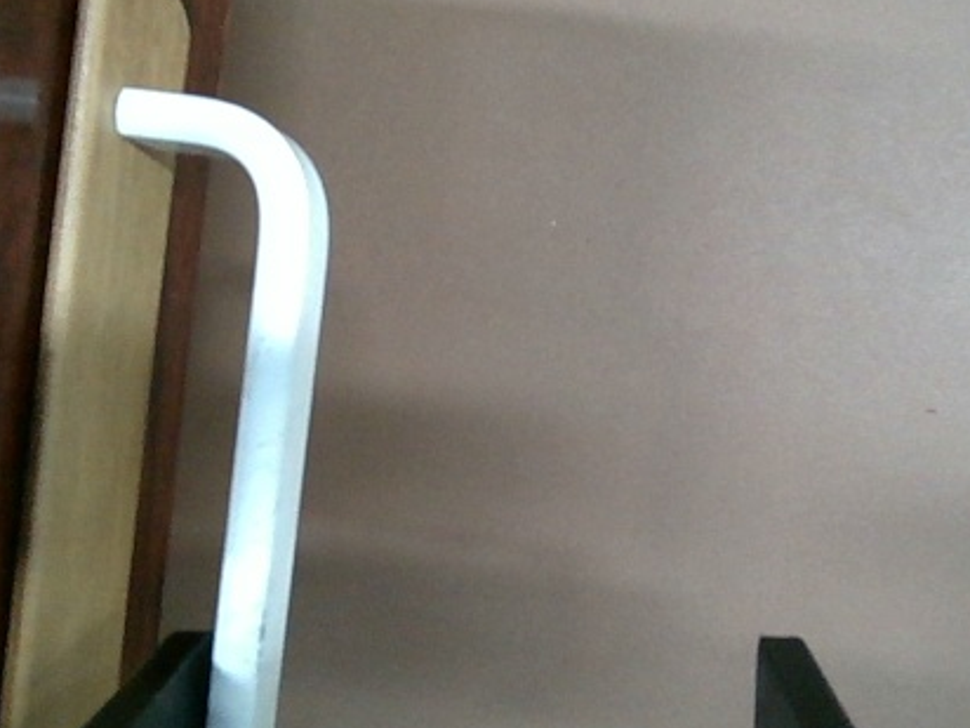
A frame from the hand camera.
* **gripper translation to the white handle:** left by 4.2cm; up by 9.6cm; back by 2.2cm
